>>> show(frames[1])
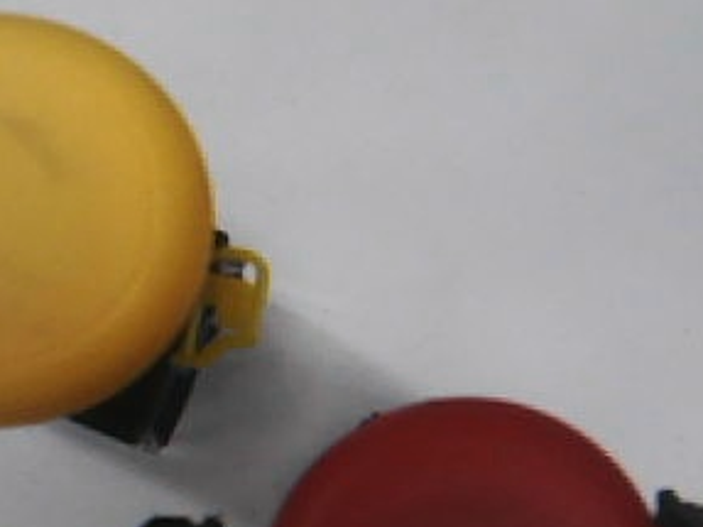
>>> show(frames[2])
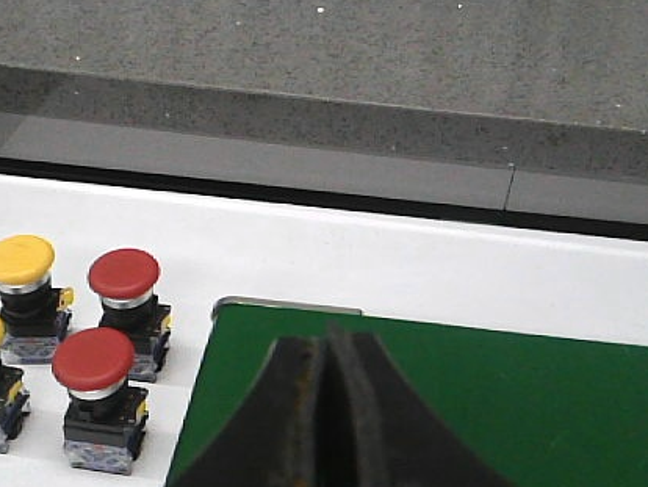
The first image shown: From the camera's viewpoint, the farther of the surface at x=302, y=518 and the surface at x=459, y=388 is the surface at x=459, y=388.
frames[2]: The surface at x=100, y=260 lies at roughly 42.4 cm from the camera.
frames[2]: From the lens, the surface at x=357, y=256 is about 55.1 cm away.
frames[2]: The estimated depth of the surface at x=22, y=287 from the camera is 42.2 cm.
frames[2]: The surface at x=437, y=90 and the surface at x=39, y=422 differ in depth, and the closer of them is the surface at x=39, y=422.
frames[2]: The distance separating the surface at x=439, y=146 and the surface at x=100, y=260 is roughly 25.1 cm.
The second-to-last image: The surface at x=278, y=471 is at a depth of 18.0 cm.
